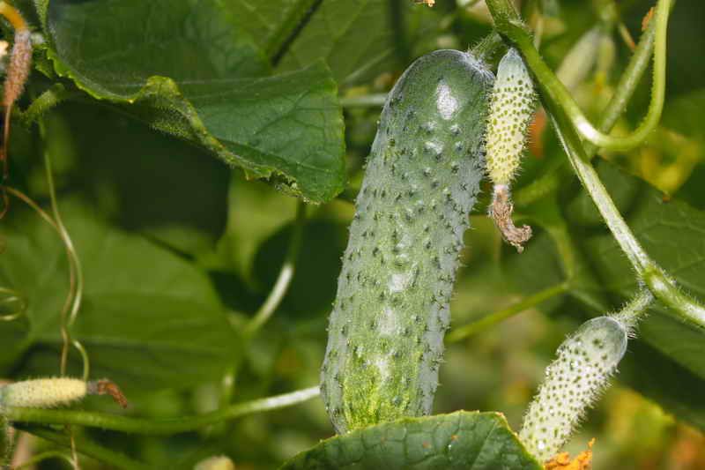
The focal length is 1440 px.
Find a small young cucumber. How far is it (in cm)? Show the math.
Pixel: (405, 243)
Edge pixels: (363, 426), (453, 50)
Size in pixels = sqrt((453 - 363)^2 + (426 - 50)^2) = 387 px
Actual size: about 10.7 cm
Distance = focal length * actual size / size in pixels = 1440 * 10.7 / 387 = 39.8 cm
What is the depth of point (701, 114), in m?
0.528
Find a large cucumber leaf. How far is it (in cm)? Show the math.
Pixel: (423, 446)
Edge pixels: (280, 469), (518, 441)
Size in pixels = sqrt((518 - 280)^2 + (469 - 441)^2) = 240 px
Actual size: about 6.2 cm
Distance = focal length * actual size / size in pixels = 1440 * 6.2 / 240 = 37.2 cm
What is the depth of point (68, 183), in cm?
49.8
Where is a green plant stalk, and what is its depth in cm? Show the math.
Pixel: (159, 423)
Edge pixels: (11, 421), (317, 394)
Size in pixels = sqrt((317 - 11)^2 + (421 - 394)^2) = 307 px
Actual size: about 9.5 cm
Distance = focal length * actual size / size in pixels = 1440 * 9.5 / 307 = 44.6 cm
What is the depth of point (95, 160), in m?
0.501
